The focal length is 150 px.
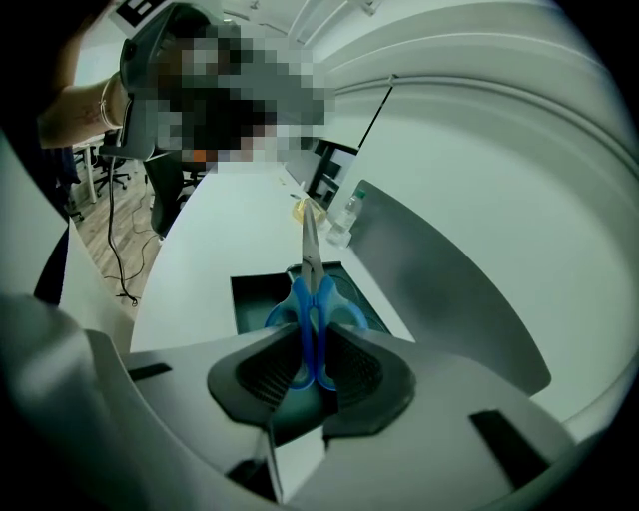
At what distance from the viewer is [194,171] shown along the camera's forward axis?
1.361 m

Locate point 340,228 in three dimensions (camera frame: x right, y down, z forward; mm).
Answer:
(80, -86, 533)

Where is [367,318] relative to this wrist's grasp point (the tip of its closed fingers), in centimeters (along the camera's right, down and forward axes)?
(10.2, 7.6, 16.1)

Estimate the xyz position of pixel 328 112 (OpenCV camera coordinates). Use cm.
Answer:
(11.8, -159.0, 134.5)

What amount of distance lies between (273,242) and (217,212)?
221mm

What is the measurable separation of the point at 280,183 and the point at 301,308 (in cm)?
99.1

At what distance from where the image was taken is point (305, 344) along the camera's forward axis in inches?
3.97

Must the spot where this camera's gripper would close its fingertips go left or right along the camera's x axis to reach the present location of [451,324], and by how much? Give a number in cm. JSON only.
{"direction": "right", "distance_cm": 32.2}

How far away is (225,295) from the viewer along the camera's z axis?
256 millimetres

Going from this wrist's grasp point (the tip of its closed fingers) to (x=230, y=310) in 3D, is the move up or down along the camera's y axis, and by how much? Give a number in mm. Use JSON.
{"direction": "down", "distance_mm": 55}

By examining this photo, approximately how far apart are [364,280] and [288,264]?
0.258 m

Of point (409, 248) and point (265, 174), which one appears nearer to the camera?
point (409, 248)

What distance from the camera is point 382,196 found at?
18.37 inches

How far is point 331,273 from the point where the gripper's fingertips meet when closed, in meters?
0.225

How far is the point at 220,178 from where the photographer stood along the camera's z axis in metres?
0.632

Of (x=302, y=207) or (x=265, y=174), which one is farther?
(x=265, y=174)

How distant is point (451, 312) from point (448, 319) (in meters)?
0.019

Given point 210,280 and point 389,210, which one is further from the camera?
point 389,210

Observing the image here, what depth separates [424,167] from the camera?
0.569m

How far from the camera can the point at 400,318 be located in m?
0.390

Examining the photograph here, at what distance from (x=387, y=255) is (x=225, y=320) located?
1.482ft

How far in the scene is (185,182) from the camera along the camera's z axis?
156.5 centimetres

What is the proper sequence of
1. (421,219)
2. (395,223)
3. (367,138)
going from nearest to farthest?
(421,219), (395,223), (367,138)

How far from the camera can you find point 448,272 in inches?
11.41

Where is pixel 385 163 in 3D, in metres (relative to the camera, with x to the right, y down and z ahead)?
(0.392, -0.517, 0.760)

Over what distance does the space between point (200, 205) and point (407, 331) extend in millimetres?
766

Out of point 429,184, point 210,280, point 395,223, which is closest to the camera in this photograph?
point 210,280
